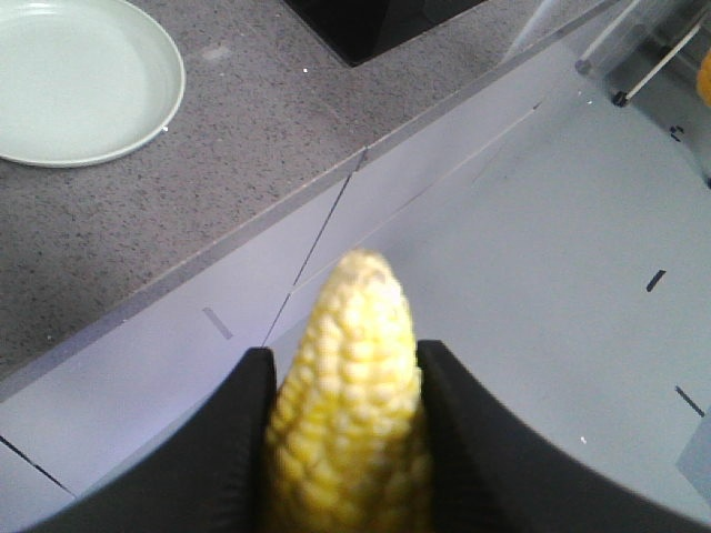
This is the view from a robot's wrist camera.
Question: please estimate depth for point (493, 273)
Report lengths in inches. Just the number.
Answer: 63.0

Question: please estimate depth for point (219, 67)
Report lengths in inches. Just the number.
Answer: 20.9

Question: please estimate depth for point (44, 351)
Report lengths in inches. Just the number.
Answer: 14.5

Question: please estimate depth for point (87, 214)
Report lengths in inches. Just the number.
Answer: 16.6

